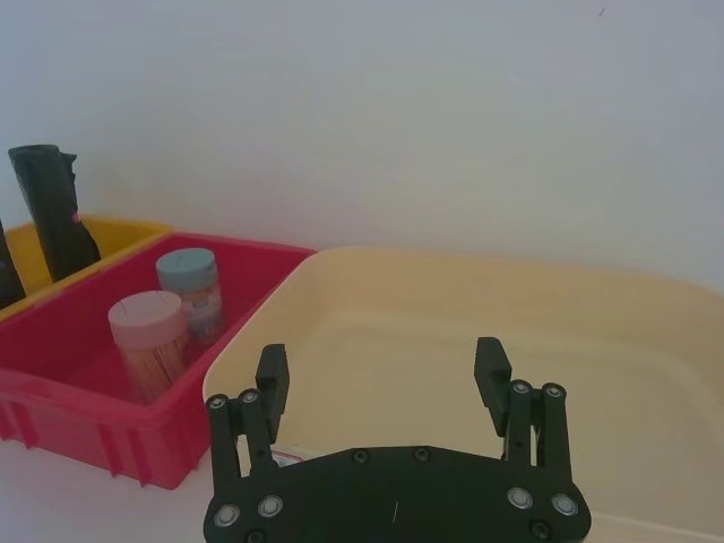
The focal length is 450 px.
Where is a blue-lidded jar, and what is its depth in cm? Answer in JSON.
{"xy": [187, 272], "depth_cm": 37.0}
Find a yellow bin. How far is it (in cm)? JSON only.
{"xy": [119, 238], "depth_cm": 51.1}
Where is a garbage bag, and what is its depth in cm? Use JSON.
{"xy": [43, 169], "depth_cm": 42.4}
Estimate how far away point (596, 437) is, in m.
0.32
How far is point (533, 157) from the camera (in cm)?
38.8
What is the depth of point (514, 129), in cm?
38.3
